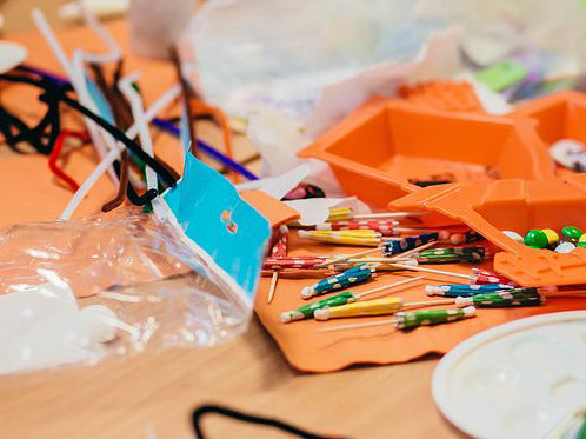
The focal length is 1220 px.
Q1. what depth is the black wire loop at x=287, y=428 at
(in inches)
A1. 25.4 in

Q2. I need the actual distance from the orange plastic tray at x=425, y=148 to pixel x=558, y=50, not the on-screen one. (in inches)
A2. 8.0 in

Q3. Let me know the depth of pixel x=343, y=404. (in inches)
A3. 26.3 in

